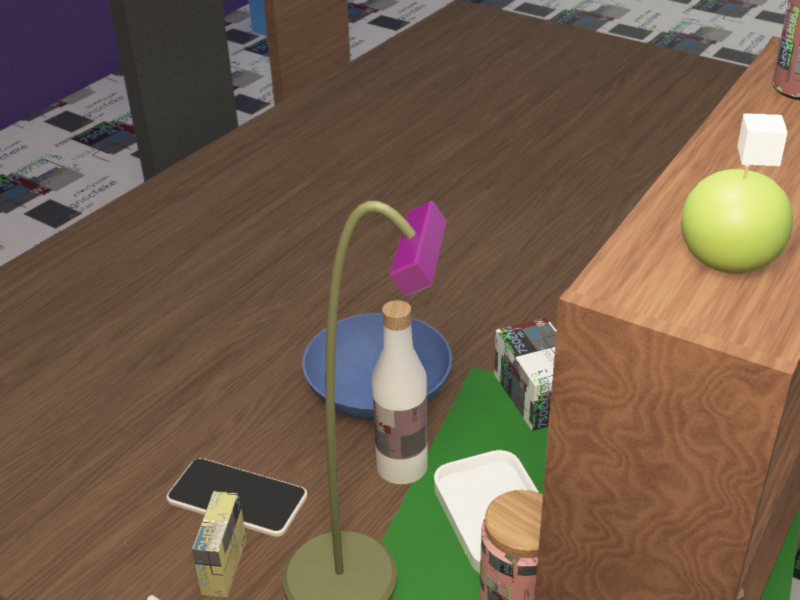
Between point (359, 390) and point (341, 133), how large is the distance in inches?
27.60

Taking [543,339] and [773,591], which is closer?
[773,591]

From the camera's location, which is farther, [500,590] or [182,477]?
[182,477]

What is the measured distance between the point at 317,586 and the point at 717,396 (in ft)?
1.78

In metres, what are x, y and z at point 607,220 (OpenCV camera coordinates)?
(0.325, -0.124, 1.653)

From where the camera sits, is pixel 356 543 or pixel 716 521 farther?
pixel 356 543

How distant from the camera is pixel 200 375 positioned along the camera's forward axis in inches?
54.36

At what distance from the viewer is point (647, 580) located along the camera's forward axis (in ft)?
2.68

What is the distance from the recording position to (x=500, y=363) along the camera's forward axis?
4.372 feet

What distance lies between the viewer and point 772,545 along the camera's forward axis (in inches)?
43.96

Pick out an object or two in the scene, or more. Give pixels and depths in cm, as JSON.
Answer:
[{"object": "phone", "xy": [255, 491], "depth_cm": 120.4}, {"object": "jar", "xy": [510, 546], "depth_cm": 95.4}]

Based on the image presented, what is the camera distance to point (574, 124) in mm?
1910

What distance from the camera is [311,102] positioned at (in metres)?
2.01

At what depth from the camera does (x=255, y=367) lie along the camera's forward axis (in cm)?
139.1

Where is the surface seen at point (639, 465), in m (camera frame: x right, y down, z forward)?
(0.171, 0.118, 0.756)

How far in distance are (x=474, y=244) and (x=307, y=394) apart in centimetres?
40.6

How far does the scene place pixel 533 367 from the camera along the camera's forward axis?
4.136ft

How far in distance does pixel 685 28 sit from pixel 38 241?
7.858 feet
